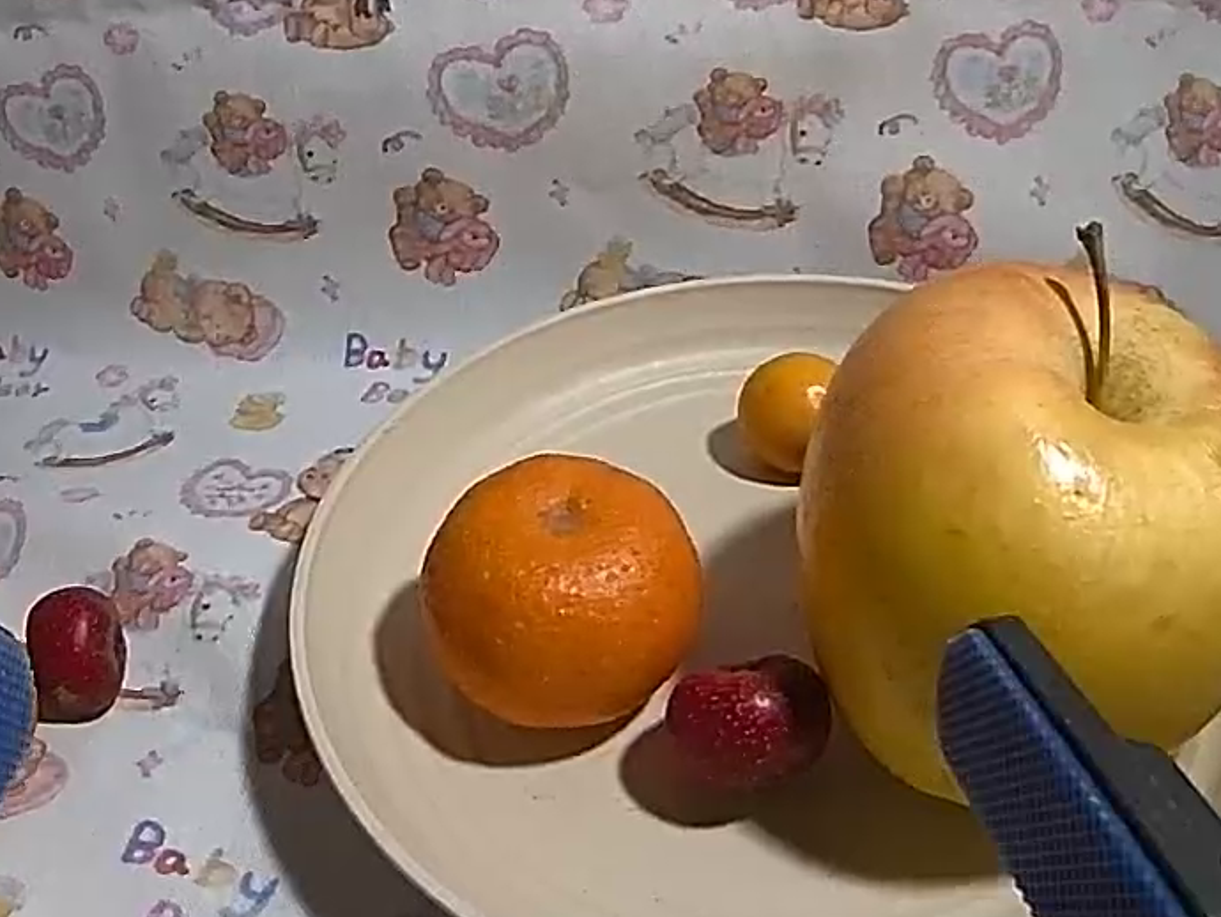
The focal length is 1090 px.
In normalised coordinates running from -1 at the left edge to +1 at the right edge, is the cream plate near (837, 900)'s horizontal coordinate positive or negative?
Positive
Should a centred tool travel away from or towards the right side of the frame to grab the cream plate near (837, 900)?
Towards
